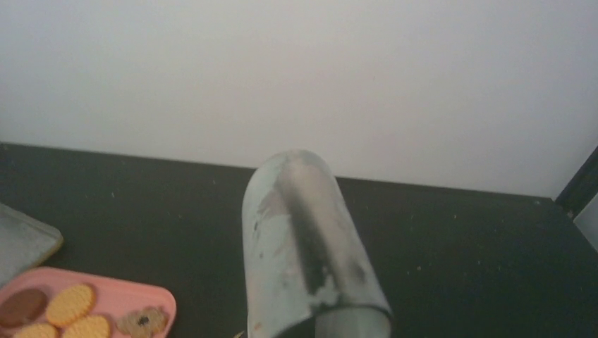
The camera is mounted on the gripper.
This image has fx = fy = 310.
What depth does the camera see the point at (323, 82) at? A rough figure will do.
About 0.49 m from the camera.
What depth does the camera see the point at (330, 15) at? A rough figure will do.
About 0.43 m from the camera.
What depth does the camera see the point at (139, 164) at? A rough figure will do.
About 0.59 m from the camera.
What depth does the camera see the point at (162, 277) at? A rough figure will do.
About 0.40 m from the camera.
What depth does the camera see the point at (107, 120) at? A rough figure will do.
About 0.59 m from the camera.
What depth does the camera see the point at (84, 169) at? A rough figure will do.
About 0.57 m from the camera.
